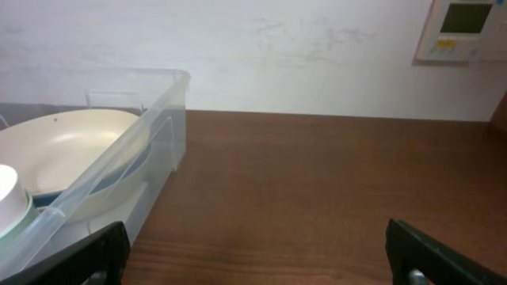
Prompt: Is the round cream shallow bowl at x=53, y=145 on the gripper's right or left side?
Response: left

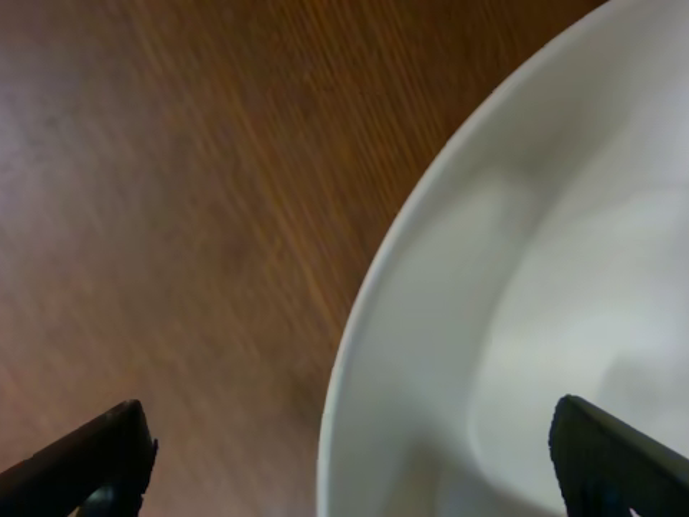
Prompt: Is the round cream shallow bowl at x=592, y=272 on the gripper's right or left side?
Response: right

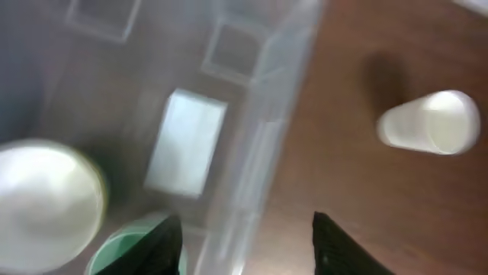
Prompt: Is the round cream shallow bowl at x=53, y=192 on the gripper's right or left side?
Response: left

